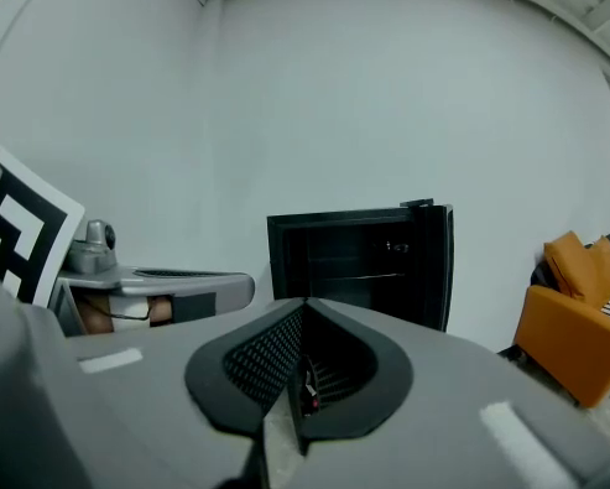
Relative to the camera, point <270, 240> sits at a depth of 441mm.
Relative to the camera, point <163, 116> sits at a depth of 695mm.
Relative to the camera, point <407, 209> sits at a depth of 392mm.
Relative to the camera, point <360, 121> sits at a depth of 685mm.
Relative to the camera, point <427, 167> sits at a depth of 675mm.
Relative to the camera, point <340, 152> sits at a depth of 731mm.
